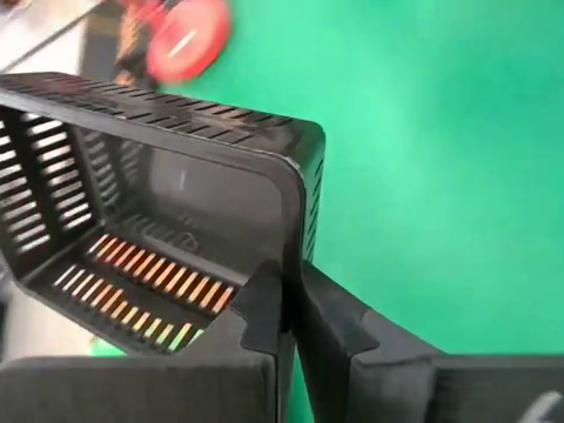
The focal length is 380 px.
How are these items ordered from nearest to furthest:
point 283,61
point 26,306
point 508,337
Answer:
point 508,337 < point 283,61 < point 26,306

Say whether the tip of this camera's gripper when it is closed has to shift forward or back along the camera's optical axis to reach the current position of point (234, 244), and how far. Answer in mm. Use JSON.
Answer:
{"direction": "forward", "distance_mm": 70}

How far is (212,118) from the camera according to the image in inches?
4.55

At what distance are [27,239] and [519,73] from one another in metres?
0.428

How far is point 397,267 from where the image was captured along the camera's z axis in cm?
37.1

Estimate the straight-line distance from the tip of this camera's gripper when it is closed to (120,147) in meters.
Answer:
0.119

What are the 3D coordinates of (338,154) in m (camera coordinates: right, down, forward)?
(0.063, -0.064, 0.436)

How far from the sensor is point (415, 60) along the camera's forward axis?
429 millimetres

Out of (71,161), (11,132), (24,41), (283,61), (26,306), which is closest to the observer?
(11,132)

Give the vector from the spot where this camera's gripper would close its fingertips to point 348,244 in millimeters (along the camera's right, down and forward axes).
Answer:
(66, 14, 289)

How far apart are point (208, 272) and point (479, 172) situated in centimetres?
28.7

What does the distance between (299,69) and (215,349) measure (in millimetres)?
488

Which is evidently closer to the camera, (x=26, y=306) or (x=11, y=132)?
(x=11, y=132)

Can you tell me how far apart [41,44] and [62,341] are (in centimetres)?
225.4

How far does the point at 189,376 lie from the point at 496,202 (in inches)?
14.71

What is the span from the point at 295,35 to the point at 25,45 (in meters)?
3.274

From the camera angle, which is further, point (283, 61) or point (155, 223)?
point (283, 61)

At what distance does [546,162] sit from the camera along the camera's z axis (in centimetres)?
34.3

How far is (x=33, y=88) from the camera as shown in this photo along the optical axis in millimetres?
132

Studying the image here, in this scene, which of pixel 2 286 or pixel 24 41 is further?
pixel 24 41

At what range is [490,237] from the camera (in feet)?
1.129

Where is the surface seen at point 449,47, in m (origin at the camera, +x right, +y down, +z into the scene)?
(0.175, -0.173, 0.416)

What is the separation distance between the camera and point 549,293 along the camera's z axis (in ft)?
1.033

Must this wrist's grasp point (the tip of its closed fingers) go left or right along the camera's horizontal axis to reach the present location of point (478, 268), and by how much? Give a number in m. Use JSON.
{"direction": "right", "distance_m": 0.168}

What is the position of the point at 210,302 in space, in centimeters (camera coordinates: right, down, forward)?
(-3.4, 4.4, 18.0)

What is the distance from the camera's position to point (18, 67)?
278.3 cm

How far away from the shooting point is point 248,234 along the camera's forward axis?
17.3 cm
